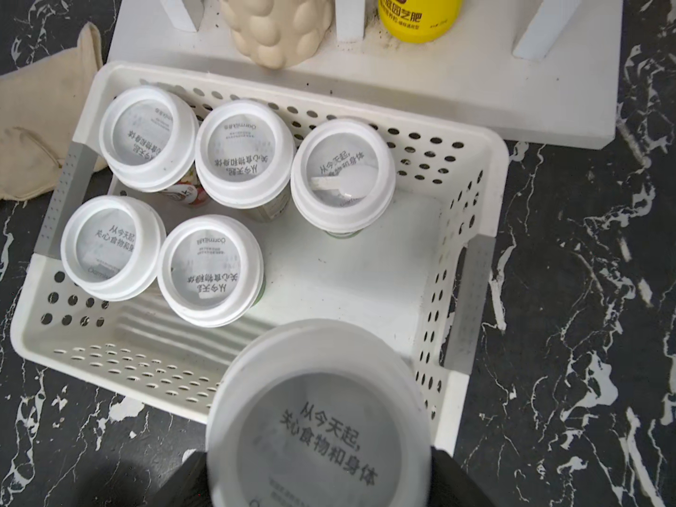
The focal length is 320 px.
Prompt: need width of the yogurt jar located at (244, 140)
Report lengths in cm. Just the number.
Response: 7

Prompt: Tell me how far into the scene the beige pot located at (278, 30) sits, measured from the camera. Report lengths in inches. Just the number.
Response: 10

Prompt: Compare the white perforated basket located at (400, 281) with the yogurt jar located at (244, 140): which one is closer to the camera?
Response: yogurt jar

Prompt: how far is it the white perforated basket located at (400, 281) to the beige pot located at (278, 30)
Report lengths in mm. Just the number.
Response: 215

